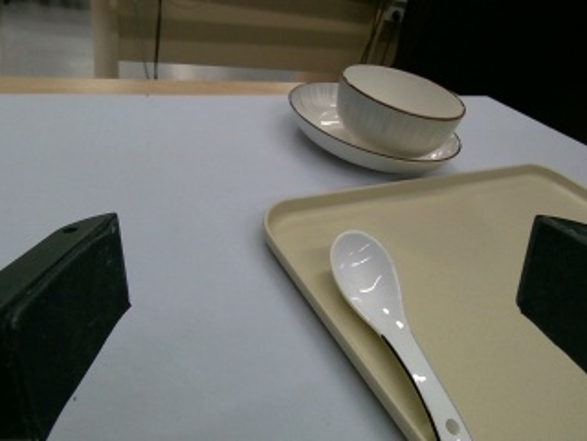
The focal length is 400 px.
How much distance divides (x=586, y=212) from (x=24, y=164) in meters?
0.506

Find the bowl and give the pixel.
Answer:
(397,107)

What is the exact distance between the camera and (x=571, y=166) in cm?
52.0

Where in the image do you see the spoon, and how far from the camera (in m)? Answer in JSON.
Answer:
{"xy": [376, 293], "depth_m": 0.230}

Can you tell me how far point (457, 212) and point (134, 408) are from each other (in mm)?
285

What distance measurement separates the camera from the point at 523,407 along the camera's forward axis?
0.205 metres

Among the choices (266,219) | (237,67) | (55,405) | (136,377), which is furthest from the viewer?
(237,67)

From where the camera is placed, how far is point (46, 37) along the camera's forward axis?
7.290ft

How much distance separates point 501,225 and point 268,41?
1.490 m

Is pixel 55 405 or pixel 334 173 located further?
pixel 334 173

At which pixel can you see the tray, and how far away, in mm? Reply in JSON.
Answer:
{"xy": [479, 230], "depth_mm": 326}

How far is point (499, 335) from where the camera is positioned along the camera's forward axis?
0.778ft

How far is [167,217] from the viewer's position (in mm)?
262

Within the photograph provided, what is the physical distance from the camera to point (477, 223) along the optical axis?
1.096 feet

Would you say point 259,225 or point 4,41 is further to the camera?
point 4,41

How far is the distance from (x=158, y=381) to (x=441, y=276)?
0.186m

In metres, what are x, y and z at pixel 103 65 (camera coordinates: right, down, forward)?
(-0.755, -0.617, 1.542)

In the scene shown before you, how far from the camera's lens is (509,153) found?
50.7 centimetres

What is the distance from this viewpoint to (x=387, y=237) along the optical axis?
0.285 meters

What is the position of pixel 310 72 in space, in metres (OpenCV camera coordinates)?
(0.078, -0.667, 1.793)
